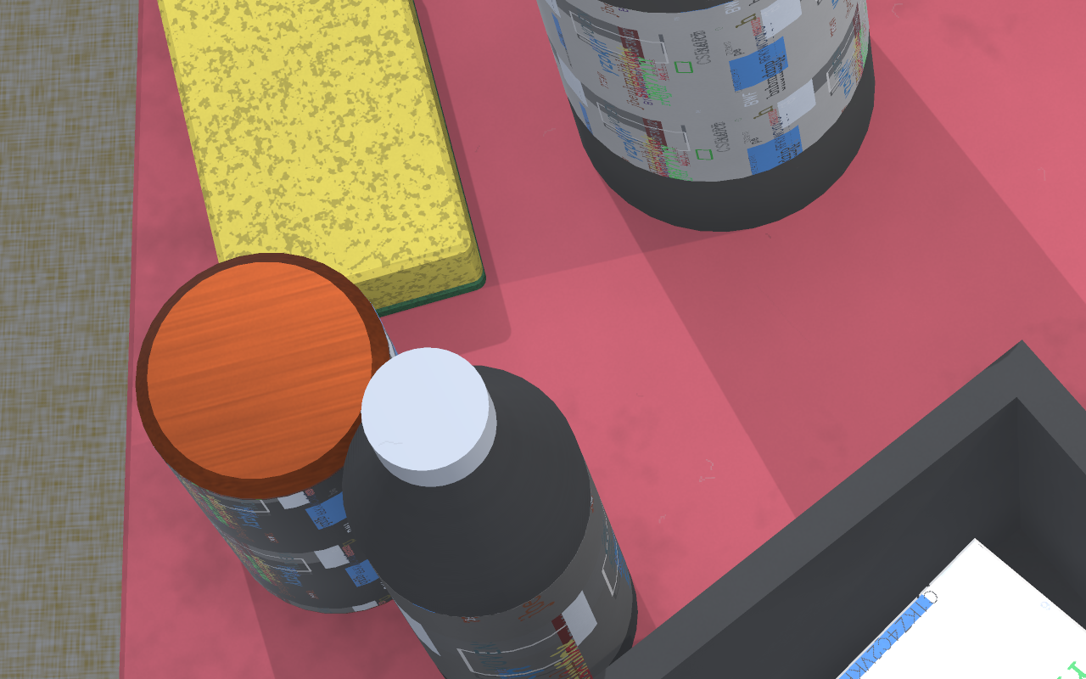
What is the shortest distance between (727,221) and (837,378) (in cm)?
5.5

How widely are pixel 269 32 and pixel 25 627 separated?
91.0 cm

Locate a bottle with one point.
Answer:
(486,523)

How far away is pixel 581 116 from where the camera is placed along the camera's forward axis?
1040 mm

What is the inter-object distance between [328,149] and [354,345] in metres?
0.128

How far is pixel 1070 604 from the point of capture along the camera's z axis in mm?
1020

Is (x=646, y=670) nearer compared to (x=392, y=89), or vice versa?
(x=646, y=670)

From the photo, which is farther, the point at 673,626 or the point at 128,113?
the point at 128,113

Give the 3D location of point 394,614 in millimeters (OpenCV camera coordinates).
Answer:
(-42, 77, 1047)

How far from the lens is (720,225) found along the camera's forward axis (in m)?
1.066

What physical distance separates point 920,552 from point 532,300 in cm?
15.4

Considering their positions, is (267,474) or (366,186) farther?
(366,186)

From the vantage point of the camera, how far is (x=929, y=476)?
36.37 inches

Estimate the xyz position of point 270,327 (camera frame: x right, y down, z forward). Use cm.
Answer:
(-6.9, -0.3, 94.8)

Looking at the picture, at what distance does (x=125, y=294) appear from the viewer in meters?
1.985

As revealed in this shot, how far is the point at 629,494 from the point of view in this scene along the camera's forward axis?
1050 millimetres

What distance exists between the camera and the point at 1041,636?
2.831ft

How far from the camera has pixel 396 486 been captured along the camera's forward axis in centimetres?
88.6
